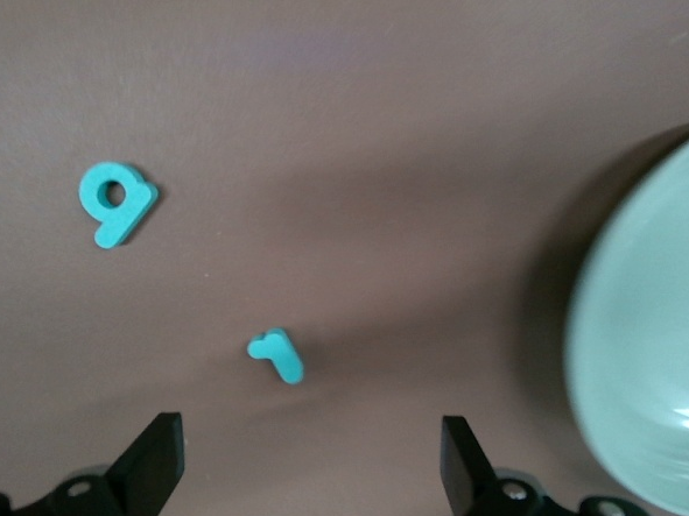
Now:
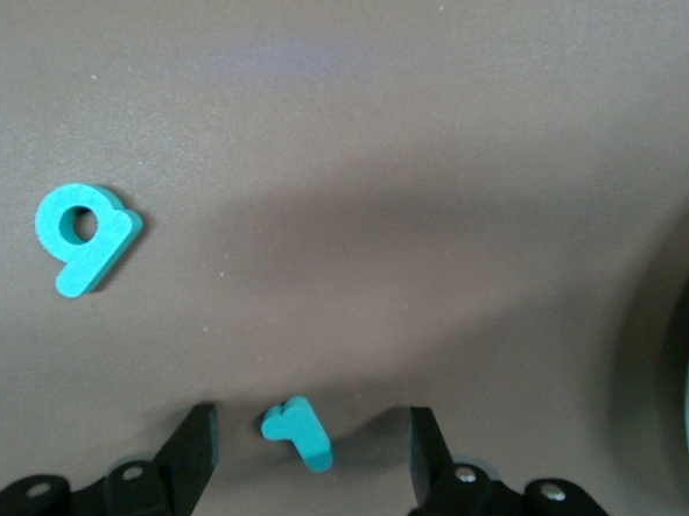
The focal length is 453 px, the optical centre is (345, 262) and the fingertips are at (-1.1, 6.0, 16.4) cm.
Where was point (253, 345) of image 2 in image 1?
[243, 288]
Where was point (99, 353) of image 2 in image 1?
[126, 291]
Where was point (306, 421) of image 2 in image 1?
[282, 344]
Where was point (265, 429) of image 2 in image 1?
[250, 349]
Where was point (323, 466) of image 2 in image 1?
[296, 379]
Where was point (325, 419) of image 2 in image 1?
[298, 345]
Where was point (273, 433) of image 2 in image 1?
[256, 353]
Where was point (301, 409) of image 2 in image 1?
[279, 337]
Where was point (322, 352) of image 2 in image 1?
[296, 293]
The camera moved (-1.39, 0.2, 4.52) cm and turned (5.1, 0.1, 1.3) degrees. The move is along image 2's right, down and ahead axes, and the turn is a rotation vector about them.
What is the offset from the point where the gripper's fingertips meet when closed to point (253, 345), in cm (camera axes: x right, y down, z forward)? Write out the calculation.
Same point in image 1: (243, 288)
Lens distortion: small
With the camera's turn undone = (243, 288) rotated by (-5.1, -0.1, -1.3) degrees = (242, 331)
Disparity in y = 331 − 345 = -14 px
Pixels from centre = 331 − 262 = 69 px
Depth = (focal length × move down − pixels from centre × move ahead) / disparity = (453 × 0.2 − 69 × 4.52) / (-14) = (90.6 − 311.88) / (-14) = -221.28 / (-14) = 15.8 cm
Right of the camera = (x − centre x) × depth / focal length = (253 − 345) × 15.8 / 453 = -3.2 cm
Down from the camera = (y − centre y) × depth / focal length = (345 − 262) × 15.8 / 453 = 2.9 cm
Offset = (right, down, depth) − fingertips = (-3.2, 2.9, 15.8) − (-1.1, 6.0, 16.4) = (-2.1, -3.1, -0.6) cm
Is that point where the fingertips would close? no
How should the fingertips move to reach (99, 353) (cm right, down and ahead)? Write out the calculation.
Same point in image 1: (126, 291)
Lens distortion: small
With the camera's turn undone = (126, 291) rotated by (-5.1, -0.1, -1.3) degrees = (124, 337)
Disparity in x = 124 − 99 = 25 px
Pixels from centre = 124 − 345 = -221 px
Depth = (focal length × move right − pixels from centre × move ahead) / disparity = (453 × (-1.39) − (-221) × 4.52) / 25 = (-629.67 − (-998.92)) / 25 = 369.25 / 25 = 14.8 cm
Right of the camera = (x − centre x) × depth / focal length = (99 − 345) × 14.8 / 453 = -8.0 cm
Down from the camera = (y − centre y) × depth / focal length = (353 − 262) × 14.8 / 453 = 3.0 cm
Offset = (right, down, depth) − fingertips = (-8.0, 3.0, 14.8) − (-1.1, 6.0, 16.4) = (-6.9, -3.0, -1.6) cm
Is that point where the fingertips would close? no
